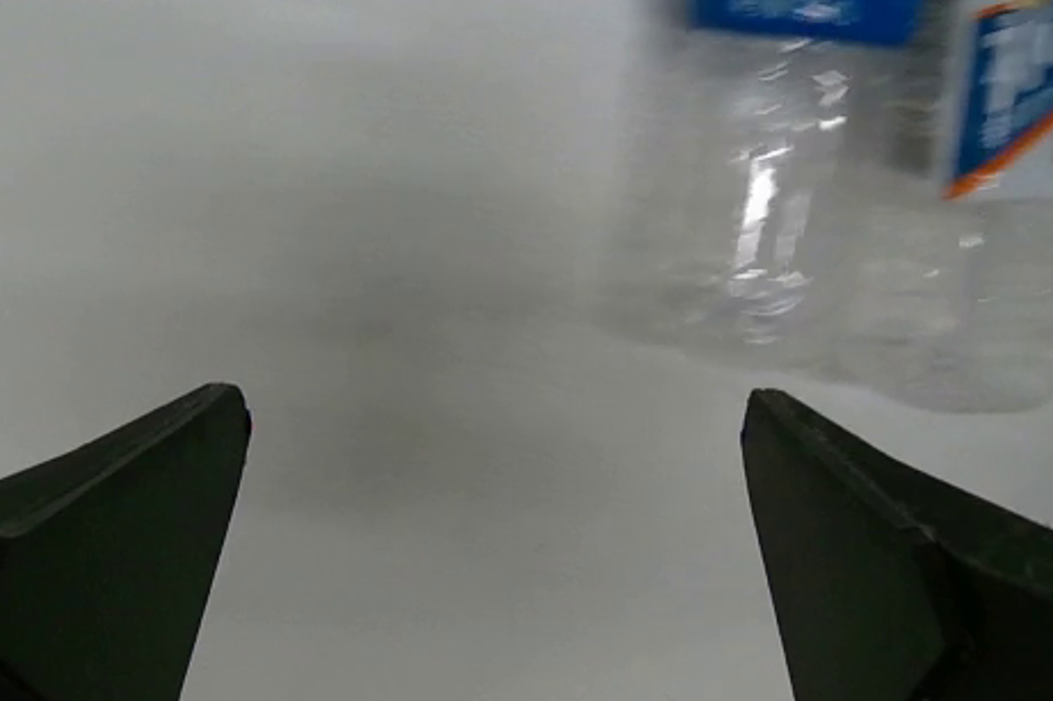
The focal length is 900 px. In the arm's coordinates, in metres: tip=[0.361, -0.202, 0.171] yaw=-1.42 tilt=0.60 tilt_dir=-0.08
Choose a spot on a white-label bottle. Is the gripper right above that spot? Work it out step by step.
White-label bottle: at (1040, 138)
Spot straight below the gripper: (434, 213)
Offset right in the picture ~ 0.164 m
Offset up in the picture ~ 0.031 m
Picture right, in the arm's axes = (cos(yaw), sin(yaw)) = (cos(-1.42), sin(-1.42)) = (0.150, -0.989)
Picture up, in the arm's axes = (-sin(yaw), cos(yaw)) = (0.989, 0.150)
Move = offset right * picture right + offset up * picture up = 0.164 * (0.150, -0.989) + 0.031 * (0.989, 0.150) = (0.055, -0.158) m
Target = tip + move = (0.361, -0.202) + (0.055, -0.158) = (0.416, -0.360) m
Distance to move = sqrt(0.055**2 + (-0.158)**2) = 0.167 m
Lined up (within 0.02 m)? 0.167 >= 0.02, so no
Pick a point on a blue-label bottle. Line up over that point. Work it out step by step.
Blue-label bottle: at (793, 92)
Spot straight below the gripper: (434, 213)
Offset right in the picture ~ 0.120 m
Offset up in the picture ~ 0.039 m
Picture right, in the arm's axes = (cos(yaw), sin(yaw)) = (cos(-1.42), sin(-1.42)) = (0.150, -0.989)
Picture up, in the arm's axes = (-sin(yaw), cos(yaw)) = (0.989, 0.150)
Move = offset right * picture right + offset up * picture up = 0.120 * (0.150, -0.989) + 0.039 * (0.989, 0.150) = (0.057, -0.113) m
Target = tip + move = (0.361, -0.202) + (0.057, -0.113) = (0.418, -0.315) m
Distance to move = sqrt(0.057**2 + (-0.113)**2) = 0.127 m
Lined up already (within 0.02 m)? 0.127 >= 0.02, so no
